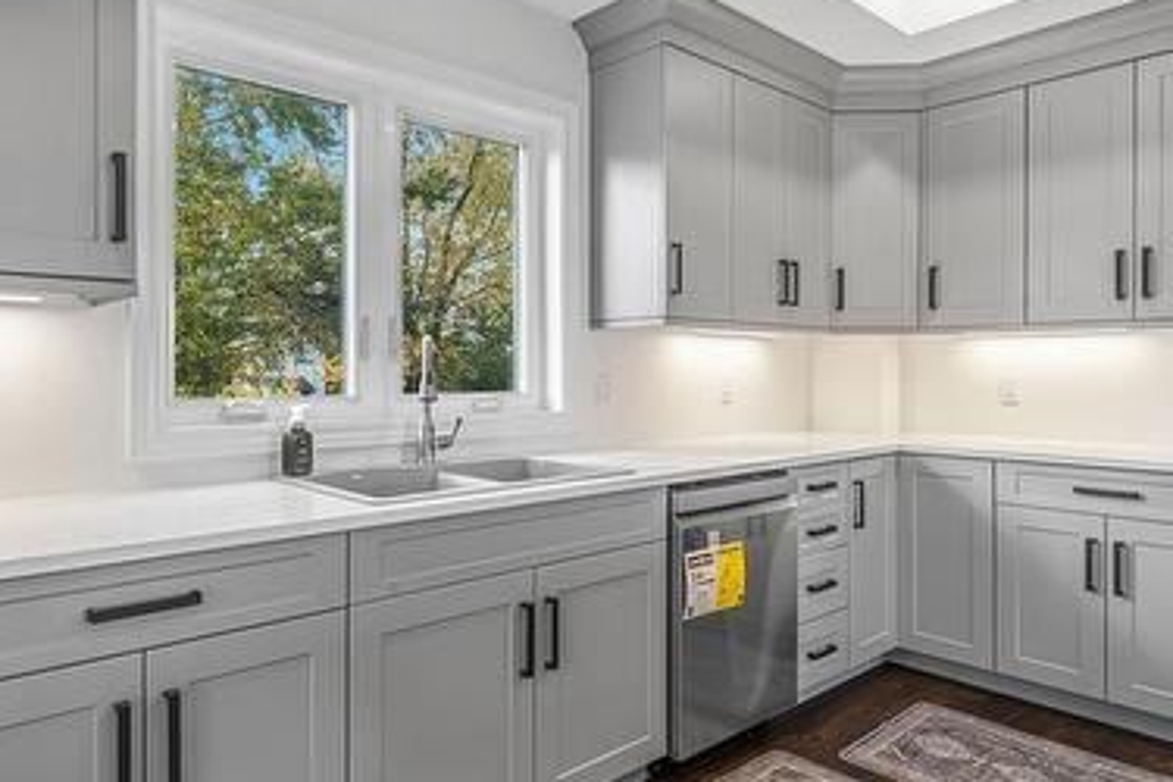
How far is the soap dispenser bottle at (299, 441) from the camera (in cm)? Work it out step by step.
Edges: (297, 405), (296, 477)
True span ≈ 20.3 cm
Apparent span = √((297 - 296)² + (477 - 405)²) = 72 px
Focal length ≈ 820 px
Distance from the camera = focal length × true span / apparent span = 820 × 20.3 / 72 = 231.2 cm
